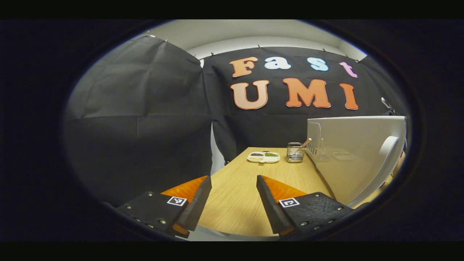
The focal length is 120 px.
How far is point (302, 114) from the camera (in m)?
0.777
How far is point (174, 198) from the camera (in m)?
0.072
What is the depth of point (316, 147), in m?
0.408
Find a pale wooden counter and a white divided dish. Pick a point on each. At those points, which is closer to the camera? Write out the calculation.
Pale wooden counter: at (239, 195), depth: about 28.6 cm
White divided dish: at (263, 157), depth: about 59.4 cm
Comparison: 28.6 < 59.4
Closer: pale wooden counter
